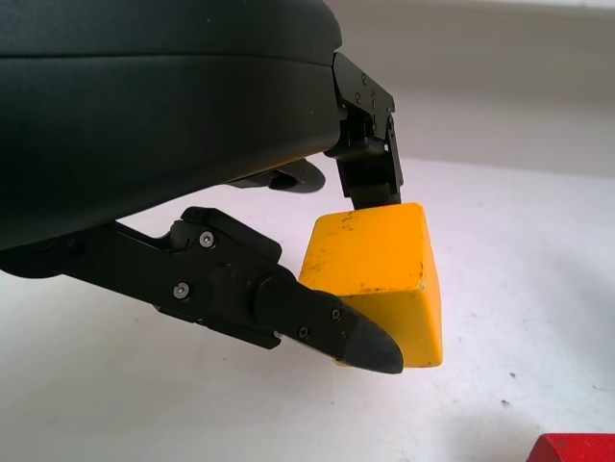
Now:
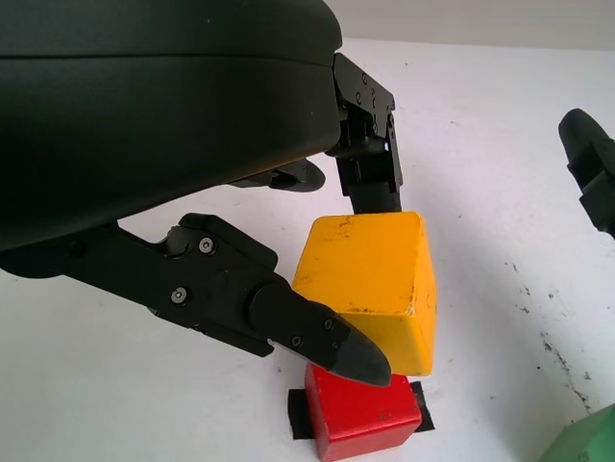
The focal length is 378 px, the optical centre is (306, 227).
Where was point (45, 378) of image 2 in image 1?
[149, 431]
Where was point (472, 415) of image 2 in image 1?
out of view
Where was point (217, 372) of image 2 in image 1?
[364, 448]
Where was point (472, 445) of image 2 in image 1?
out of view
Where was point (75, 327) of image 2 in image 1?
[187, 374]
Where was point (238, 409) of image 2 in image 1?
out of view
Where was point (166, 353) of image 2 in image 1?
[297, 417]
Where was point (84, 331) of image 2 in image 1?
[196, 380]
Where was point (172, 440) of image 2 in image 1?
out of view
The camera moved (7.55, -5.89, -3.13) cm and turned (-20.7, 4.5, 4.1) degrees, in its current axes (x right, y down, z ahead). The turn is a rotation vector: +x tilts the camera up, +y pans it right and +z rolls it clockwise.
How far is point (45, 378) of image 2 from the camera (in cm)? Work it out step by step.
Same point in image 1: (149, 431)
Lens distortion: small
Corrected for the turn = (149, 431) rotated by (20.7, -4.5, -4.1) degrees = (143, 292)
Shift in x = 143 - 45 = 98 px
Pixels from centre = 143 - 306 = -163 px
Depth = (focal length * move right - pixels from centre * move ahead) / shift = (378 * 7.55 - (-163) * (-3.13)) / 98 = (2853.9 - 510.19) / 98 = 2343.71 / 98 = 23.9 cm
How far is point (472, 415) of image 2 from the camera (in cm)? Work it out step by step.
Same point in image 1: out of view, so can't triangulate
Depth by eye ~ 24.5 cm
